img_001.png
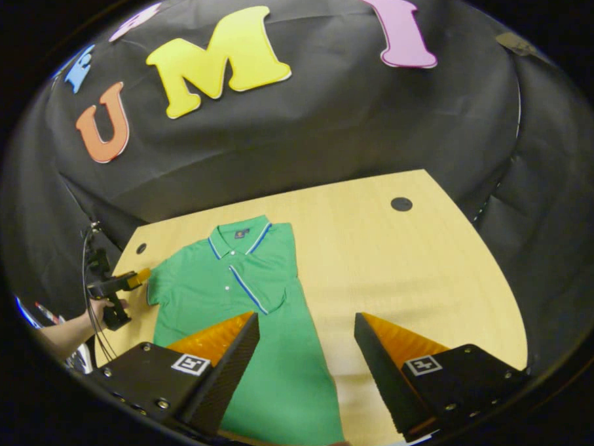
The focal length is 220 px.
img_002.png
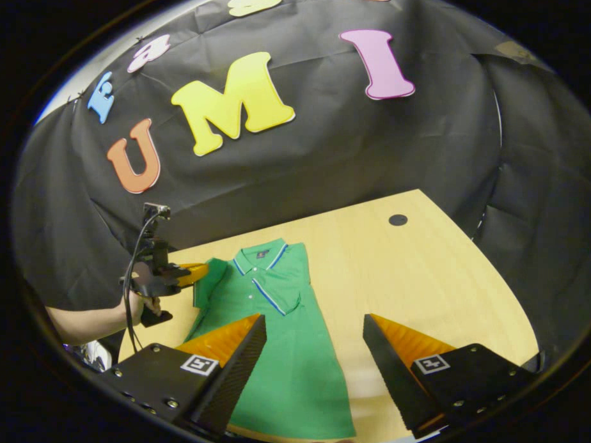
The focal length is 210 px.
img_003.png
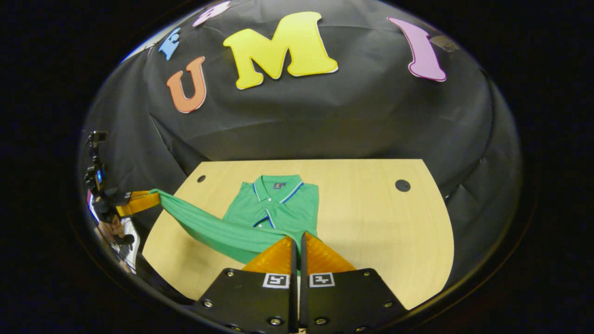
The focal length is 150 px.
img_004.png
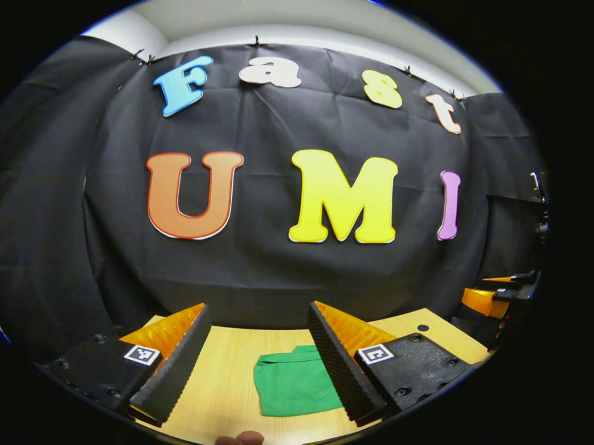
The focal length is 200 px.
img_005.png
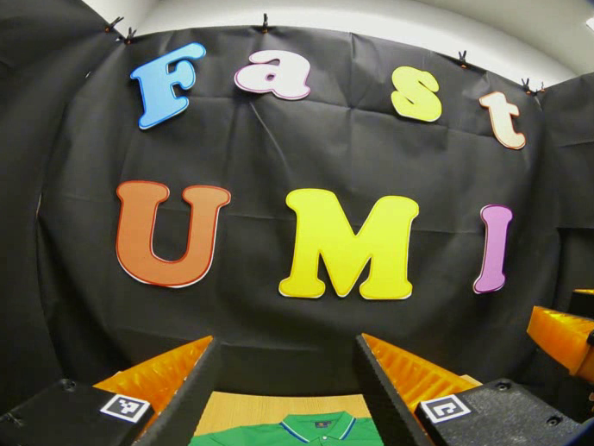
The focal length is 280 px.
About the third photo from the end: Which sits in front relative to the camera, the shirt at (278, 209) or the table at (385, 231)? the table
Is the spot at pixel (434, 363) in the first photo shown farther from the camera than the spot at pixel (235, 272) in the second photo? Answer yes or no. no
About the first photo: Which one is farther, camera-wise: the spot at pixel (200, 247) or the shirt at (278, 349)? the spot at pixel (200, 247)
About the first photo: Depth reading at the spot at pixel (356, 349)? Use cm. 26.3 cm
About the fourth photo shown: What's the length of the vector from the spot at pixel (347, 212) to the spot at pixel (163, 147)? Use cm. 60.2 cm
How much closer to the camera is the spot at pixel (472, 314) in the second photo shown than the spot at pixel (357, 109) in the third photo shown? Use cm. 16.7 cm
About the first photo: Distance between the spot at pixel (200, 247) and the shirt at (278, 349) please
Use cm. 35.9 cm
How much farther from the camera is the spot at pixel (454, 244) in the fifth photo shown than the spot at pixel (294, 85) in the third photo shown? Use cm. 27.2 cm
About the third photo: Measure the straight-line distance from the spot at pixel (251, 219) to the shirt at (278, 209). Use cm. 8.9 cm
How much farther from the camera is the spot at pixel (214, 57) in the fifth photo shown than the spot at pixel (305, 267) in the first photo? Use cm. 30.0 cm
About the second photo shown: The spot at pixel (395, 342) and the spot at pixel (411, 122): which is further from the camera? the spot at pixel (411, 122)
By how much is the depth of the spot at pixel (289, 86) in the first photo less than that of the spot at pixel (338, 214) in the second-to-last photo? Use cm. 16.7 cm
